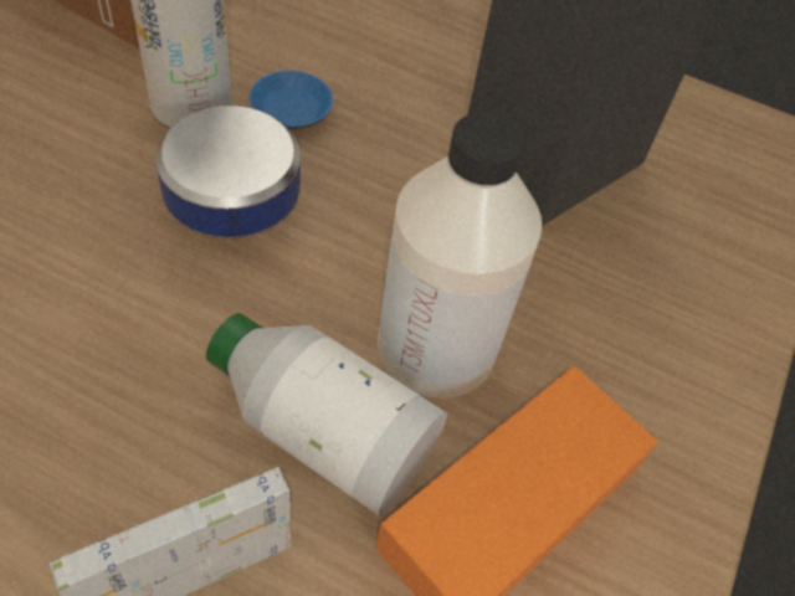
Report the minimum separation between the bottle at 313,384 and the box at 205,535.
approximately 2.3 cm
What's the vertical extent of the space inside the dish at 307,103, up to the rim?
approximately 0.8 cm
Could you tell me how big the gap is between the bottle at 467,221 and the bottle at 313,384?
approximately 1.8 cm
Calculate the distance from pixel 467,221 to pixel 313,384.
approximately 10.4 cm
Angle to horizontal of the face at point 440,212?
approximately 57 degrees
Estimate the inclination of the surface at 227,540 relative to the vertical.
approximately 0 degrees
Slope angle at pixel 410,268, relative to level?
approximately 90 degrees
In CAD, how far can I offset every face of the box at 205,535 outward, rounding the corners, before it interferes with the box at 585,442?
approximately 4.0 cm
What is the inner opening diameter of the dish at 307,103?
approximately 5.3 cm
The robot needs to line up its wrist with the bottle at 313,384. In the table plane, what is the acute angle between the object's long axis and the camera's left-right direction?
approximately 34 degrees
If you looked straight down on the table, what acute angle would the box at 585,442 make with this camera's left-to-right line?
approximately 42 degrees
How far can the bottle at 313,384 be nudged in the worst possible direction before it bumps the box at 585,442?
approximately 0.6 cm
